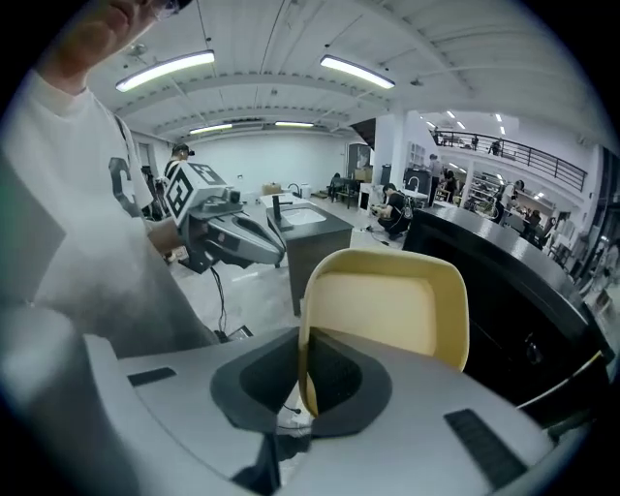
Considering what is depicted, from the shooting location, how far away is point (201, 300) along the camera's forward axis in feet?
4.68

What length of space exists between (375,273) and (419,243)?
0.546 ft

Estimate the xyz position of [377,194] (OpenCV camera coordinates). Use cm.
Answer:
(169.2, -142.8, 322.9)

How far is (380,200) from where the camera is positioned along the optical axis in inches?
129.81

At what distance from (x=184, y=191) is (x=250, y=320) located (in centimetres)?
138.5

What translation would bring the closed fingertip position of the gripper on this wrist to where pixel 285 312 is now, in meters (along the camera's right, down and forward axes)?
(-0.207, 0.515, 1.225)

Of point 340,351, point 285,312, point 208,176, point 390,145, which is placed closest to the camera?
point 340,351

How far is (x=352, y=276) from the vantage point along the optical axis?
14.0 centimetres

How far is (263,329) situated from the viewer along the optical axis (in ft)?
3.88

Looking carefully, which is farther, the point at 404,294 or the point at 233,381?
the point at 404,294

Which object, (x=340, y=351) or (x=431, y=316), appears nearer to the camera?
(x=340, y=351)

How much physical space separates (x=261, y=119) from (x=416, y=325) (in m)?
4.63

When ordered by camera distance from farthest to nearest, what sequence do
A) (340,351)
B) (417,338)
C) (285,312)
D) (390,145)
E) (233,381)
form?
(390,145)
(285,312)
(417,338)
(340,351)
(233,381)

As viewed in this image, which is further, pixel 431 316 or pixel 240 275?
pixel 240 275

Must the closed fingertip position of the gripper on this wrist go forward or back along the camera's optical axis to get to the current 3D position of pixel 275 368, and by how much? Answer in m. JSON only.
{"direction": "back", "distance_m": 0.035}

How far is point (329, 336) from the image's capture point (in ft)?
0.29

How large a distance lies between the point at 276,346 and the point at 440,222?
27.8 centimetres

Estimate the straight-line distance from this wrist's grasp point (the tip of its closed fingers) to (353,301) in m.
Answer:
0.06

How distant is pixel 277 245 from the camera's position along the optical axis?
0.19 meters

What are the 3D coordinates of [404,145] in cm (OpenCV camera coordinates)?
(210.1, -233.0, 242.1)

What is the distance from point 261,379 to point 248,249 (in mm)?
137

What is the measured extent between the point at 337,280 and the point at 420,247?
0.20m

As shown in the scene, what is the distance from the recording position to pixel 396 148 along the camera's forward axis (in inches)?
98.24

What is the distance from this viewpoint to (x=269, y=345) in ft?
0.24

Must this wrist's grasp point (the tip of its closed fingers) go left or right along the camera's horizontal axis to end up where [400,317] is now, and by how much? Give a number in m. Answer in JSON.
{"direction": "right", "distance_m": 0.107}

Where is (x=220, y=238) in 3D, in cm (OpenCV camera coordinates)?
(-10.9, -1.8, 16.7)

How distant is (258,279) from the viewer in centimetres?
172.5
